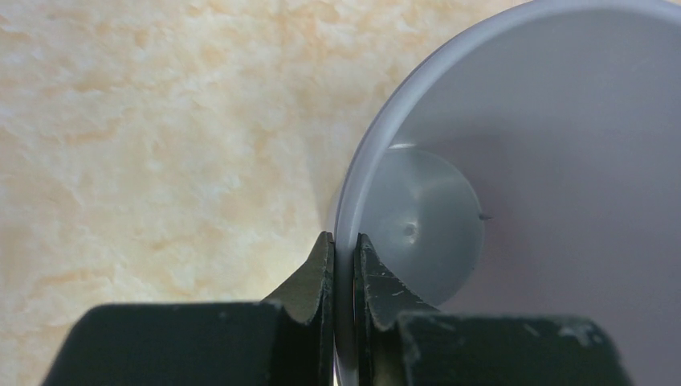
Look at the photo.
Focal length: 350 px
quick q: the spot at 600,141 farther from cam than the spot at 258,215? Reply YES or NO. NO
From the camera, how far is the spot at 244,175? Estimated at 0.380 m.
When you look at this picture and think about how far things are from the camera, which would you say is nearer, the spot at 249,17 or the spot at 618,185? The spot at 618,185 sits closer.
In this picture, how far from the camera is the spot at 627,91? The spot at 627,91 sits about 0.175 m away.
